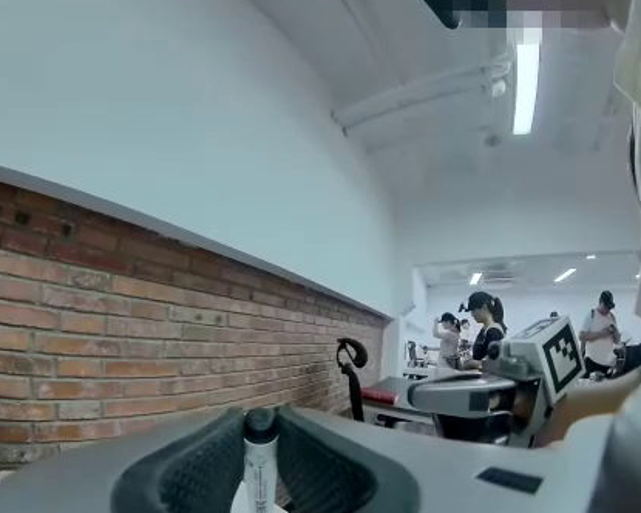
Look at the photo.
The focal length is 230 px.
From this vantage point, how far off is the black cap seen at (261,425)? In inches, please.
3.3in.
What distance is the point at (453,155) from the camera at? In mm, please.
2596mm.
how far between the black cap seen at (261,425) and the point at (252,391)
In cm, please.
91.4cm.
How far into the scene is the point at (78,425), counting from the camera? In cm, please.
26.8cm.
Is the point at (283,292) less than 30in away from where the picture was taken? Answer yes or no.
No.
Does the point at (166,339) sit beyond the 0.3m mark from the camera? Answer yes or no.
Yes.
